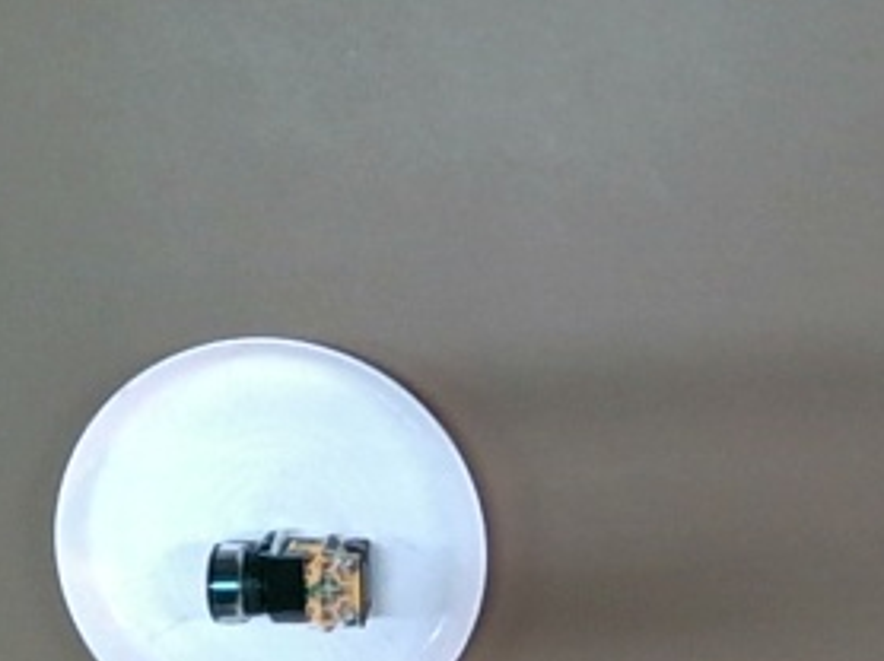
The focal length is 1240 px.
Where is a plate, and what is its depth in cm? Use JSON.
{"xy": [259, 433], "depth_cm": 52.5}
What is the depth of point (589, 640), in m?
0.550
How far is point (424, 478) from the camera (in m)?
0.525
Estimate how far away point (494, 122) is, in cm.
50.2
